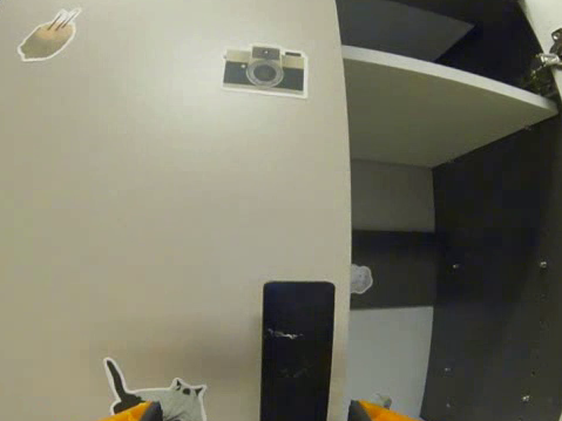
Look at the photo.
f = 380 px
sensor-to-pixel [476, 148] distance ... 43.5 centimeters
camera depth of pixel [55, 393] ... 14.7 centimeters
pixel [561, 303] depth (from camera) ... 26.8 centimeters
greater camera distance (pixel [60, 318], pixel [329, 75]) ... Pixel [329, 75]
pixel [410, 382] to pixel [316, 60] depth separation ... 28.2 centimeters
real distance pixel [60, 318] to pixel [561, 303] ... 39.1 centimeters
